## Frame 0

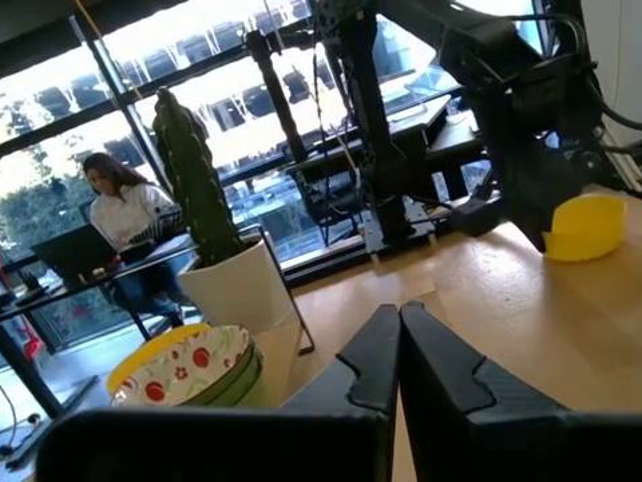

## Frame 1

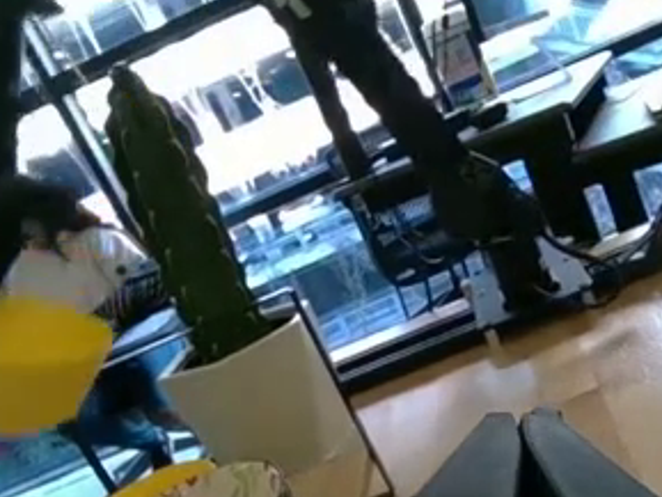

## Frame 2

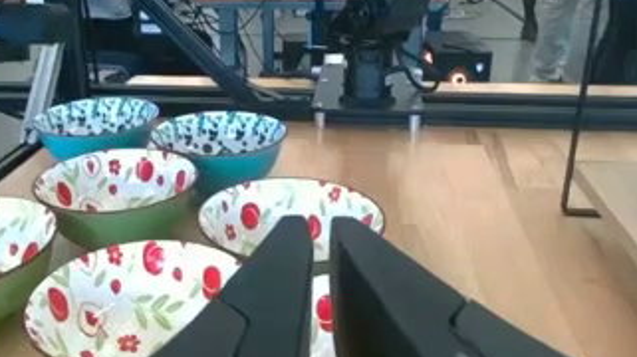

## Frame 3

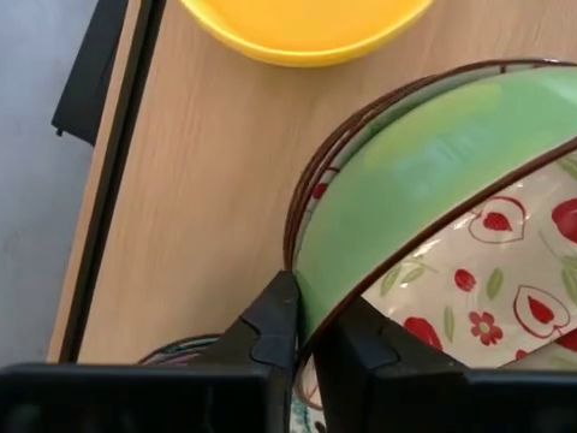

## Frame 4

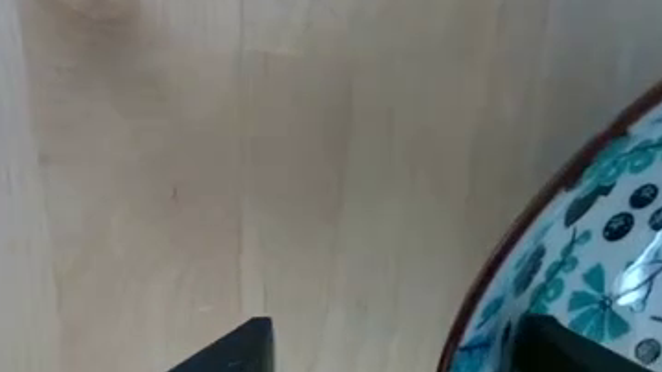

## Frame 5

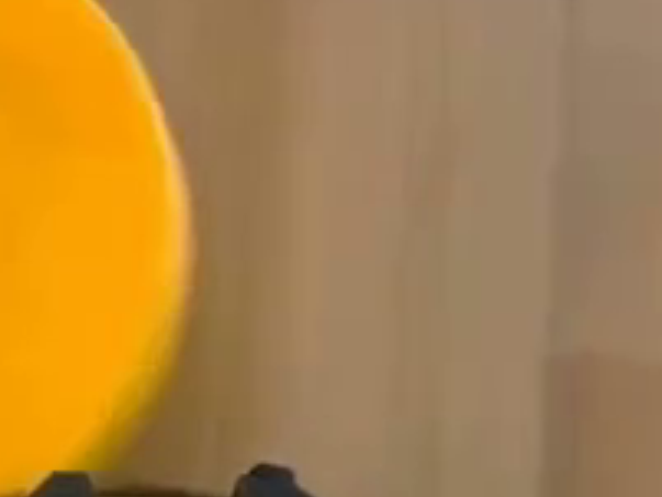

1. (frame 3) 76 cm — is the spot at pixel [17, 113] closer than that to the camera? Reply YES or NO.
NO
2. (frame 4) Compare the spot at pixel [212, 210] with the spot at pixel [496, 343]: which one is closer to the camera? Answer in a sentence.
It's the spot at pixel [496, 343].
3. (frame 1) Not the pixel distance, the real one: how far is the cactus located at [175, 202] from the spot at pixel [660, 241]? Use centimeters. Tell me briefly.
About 47 cm.
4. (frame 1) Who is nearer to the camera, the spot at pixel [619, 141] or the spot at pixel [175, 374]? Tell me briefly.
The spot at pixel [175, 374], it seems.
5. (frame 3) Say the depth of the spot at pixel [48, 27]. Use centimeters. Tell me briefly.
Maybe 103 cm.
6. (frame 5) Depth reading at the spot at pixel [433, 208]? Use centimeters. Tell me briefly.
23 cm, roughly.
